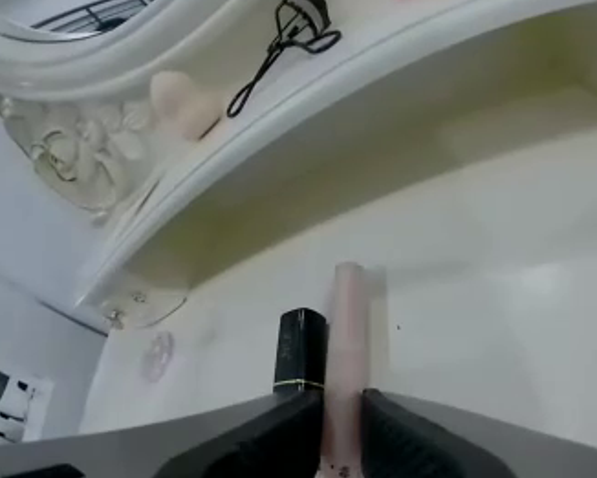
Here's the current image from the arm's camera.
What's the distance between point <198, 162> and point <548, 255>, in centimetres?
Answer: Best guess: 17.8 cm.
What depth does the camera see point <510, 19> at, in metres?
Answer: Approximately 0.060 m.
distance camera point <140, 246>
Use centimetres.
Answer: The depth is 19.3 cm.
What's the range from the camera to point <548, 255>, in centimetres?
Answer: It's about 8.7 cm away.
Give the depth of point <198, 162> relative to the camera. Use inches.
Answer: That's 5.9 in.
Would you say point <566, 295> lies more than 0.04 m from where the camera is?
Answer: Yes
